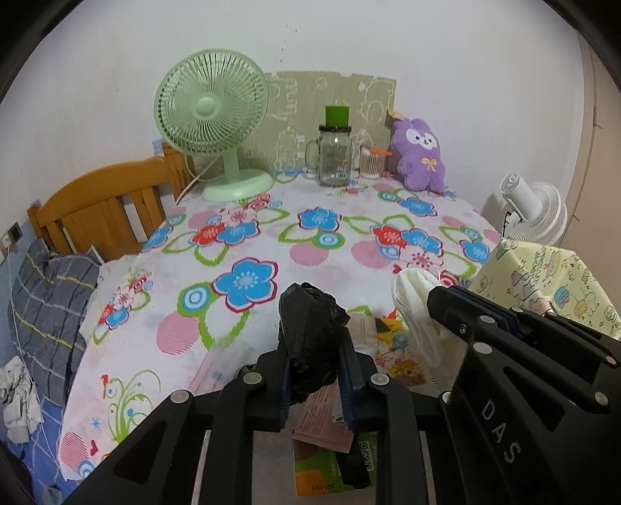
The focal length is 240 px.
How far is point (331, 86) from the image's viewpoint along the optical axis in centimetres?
48.1

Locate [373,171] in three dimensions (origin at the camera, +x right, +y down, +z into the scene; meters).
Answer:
(0.157, -0.261, 0.572)

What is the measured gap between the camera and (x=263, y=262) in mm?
320

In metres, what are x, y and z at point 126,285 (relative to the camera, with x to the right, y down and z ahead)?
(-0.280, 0.021, 0.279)

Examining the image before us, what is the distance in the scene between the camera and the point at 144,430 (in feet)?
0.154

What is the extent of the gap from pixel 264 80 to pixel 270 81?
20.4cm

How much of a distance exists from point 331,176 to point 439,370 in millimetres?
471

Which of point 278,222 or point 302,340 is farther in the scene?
point 278,222

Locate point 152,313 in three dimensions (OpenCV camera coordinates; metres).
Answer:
(-0.201, 0.052, 0.247)

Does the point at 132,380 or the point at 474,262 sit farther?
the point at 474,262

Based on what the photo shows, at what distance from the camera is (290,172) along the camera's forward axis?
24.15 inches

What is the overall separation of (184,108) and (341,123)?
1.048 ft

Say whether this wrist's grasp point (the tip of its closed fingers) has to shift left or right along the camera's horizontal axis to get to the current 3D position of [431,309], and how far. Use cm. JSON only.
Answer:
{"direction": "right", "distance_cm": 6.7}

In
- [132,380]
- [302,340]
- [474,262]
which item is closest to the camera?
[302,340]

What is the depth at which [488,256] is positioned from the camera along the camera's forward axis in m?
0.334

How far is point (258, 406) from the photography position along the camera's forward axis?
2.74 inches

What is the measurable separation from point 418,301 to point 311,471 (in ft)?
0.431

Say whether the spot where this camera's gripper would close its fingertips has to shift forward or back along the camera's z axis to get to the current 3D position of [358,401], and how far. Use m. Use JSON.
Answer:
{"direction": "back", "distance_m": 0.057}

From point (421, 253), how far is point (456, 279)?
0.070m

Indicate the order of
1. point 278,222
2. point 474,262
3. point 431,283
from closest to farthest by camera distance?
point 431,283
point 474,262
point 278,222

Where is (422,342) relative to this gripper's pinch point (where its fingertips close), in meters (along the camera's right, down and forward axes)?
(0.067, 0.008, 0.000)

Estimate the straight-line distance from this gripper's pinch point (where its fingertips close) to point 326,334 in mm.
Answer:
29

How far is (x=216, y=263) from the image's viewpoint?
319 millimetres

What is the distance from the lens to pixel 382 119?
54.3cm

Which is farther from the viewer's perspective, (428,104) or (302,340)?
(428,104)

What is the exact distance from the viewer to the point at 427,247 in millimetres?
348

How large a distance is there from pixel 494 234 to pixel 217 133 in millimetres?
581
